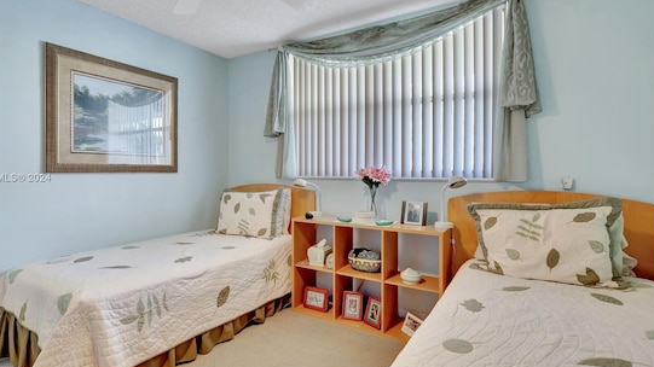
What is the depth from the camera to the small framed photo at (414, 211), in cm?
250.8
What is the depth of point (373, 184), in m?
2.578
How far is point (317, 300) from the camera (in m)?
2.803
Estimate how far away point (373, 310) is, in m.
2.529
